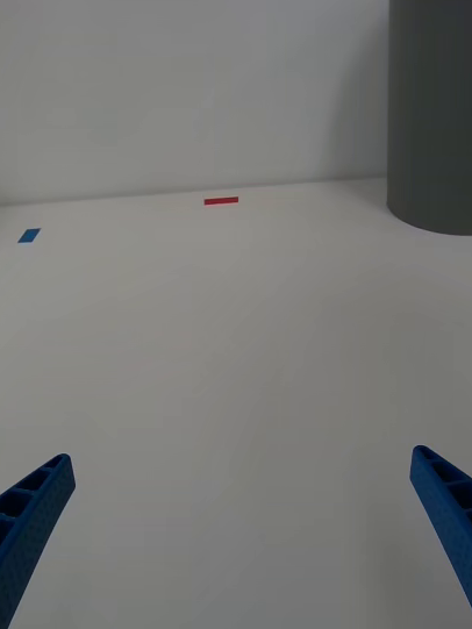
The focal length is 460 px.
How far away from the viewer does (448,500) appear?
120 mm

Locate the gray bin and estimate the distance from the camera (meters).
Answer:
[458, 112], 0.416 meters

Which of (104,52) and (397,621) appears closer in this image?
(397,621)

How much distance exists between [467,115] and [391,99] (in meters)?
0.090

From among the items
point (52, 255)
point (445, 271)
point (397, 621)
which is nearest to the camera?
point (397, 621)

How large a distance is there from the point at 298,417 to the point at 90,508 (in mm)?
140

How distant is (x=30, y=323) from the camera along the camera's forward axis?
0.414 m

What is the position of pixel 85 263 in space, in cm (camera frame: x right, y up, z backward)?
(-16.3, 5.5, -49.9)

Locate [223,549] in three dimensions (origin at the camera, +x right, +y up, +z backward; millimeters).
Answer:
(-6, -124, -236)

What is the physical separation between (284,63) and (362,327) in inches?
14.43

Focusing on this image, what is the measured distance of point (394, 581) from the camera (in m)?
0.217

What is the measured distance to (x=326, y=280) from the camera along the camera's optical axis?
0.439 meters

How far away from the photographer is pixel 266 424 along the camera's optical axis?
0.989 ft

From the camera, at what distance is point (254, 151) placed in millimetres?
619

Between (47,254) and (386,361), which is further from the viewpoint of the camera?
(47,254)

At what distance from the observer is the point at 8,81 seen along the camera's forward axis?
1.849ft

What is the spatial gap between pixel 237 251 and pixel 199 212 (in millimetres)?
124

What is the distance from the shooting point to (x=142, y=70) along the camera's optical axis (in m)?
0.557
